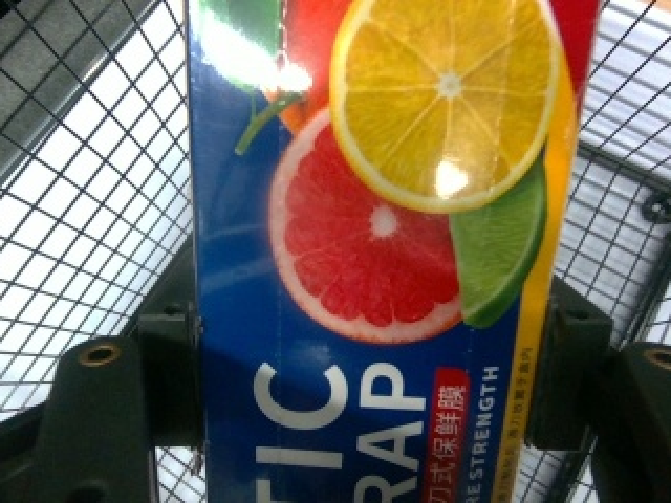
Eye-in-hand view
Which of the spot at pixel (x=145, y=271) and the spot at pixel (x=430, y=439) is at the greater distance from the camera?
spot at pixel (x=145, y=271)
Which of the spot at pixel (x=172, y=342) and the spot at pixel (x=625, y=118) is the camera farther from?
spot at pixel (x=625, y=118)
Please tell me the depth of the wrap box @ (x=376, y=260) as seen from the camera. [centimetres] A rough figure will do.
6
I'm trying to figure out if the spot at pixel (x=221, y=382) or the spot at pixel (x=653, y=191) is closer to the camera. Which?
spot at pixel (x=221, y=382)
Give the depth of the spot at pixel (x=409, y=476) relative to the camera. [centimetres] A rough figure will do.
6
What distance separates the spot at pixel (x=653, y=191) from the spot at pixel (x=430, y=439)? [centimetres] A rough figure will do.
23
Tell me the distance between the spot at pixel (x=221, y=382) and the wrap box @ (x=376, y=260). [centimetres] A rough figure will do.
3
